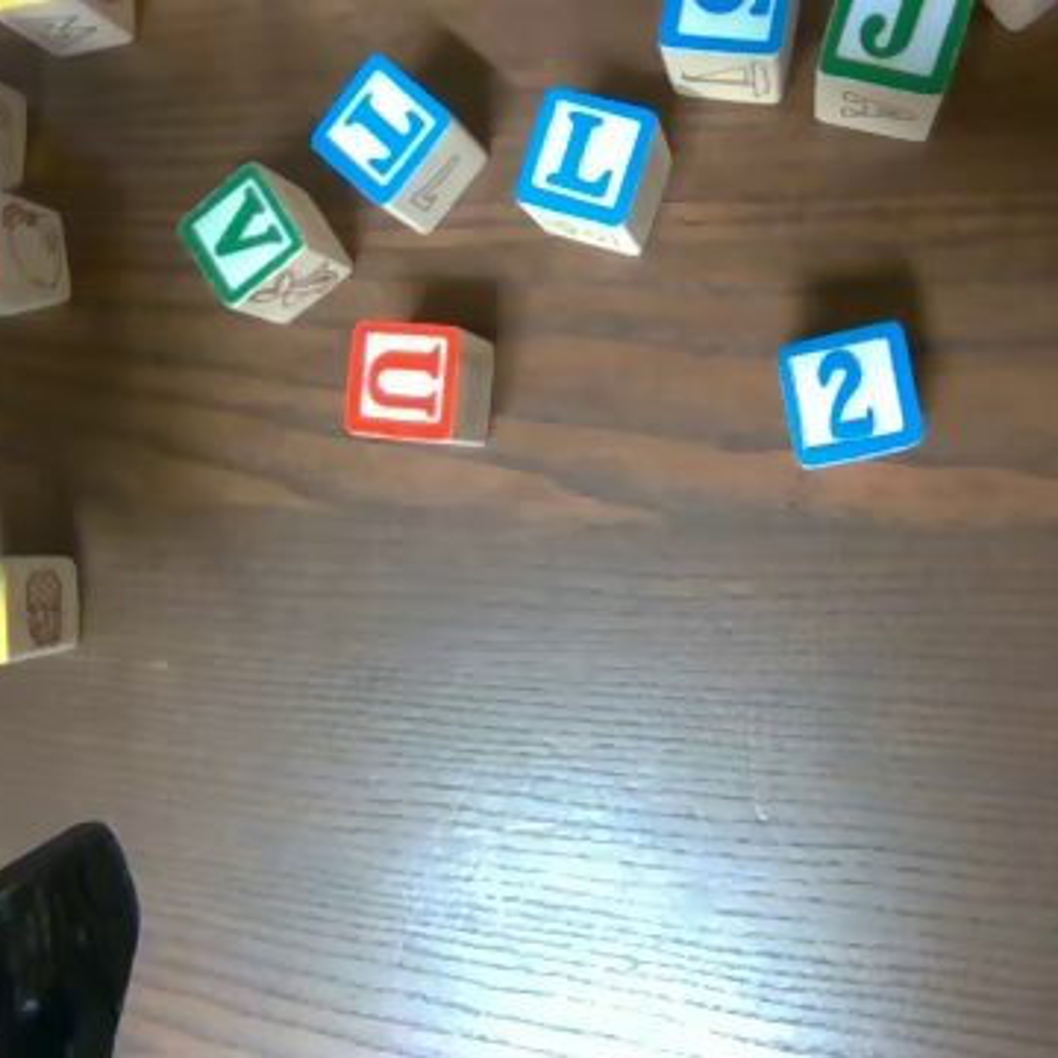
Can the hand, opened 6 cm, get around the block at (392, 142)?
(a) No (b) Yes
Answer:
(b) Yes
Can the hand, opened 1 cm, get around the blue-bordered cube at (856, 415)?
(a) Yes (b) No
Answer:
(b) No
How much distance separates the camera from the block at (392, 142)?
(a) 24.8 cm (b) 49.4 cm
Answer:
(a) 24.8 cm
